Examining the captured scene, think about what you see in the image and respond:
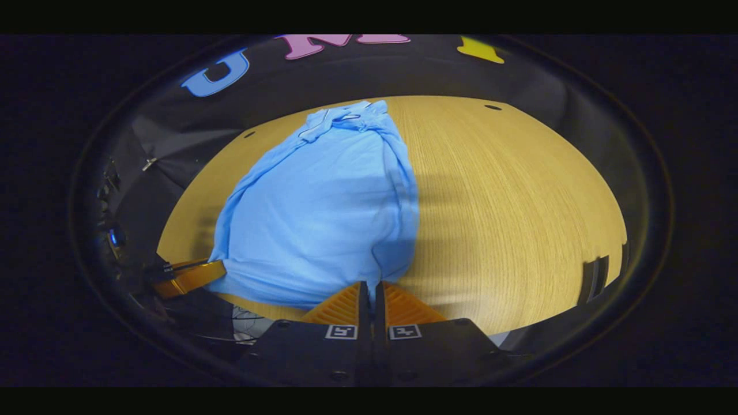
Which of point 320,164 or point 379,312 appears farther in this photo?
point 320,164

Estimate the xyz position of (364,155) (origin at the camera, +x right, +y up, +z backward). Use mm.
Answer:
(-9, 107, -295)

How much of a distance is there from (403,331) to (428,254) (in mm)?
115

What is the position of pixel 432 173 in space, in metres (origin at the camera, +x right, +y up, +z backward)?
(0.090, 0.063, -0.249)

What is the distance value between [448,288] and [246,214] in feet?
0.995

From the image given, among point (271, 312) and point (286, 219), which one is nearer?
point (271, 312)

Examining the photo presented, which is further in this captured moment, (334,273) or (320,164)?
(320,164)

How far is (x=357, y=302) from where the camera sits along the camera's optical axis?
0.106m

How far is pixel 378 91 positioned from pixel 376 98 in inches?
1.56

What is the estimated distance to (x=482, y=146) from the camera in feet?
0.903

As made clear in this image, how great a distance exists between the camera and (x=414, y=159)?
10.88 inches

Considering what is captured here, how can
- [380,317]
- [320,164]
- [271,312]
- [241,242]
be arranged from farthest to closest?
[320,164]
[241,242]
[271,312]
[380,317]

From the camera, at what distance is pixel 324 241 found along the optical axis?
20.2 centimetres

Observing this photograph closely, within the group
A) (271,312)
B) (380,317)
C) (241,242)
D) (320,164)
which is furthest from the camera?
(320,164)

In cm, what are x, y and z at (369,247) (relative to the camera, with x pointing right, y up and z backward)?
(-0.1, -4.2, -18.8)

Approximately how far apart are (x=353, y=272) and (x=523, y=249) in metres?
0.191

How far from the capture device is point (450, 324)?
6.9 cm

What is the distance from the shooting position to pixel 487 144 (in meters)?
0.276

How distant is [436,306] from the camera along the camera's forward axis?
139mm

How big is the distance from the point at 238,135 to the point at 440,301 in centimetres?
108.4

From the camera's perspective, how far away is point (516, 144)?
10.57 inches

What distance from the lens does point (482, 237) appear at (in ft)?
0.565

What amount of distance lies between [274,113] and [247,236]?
734 millimetres
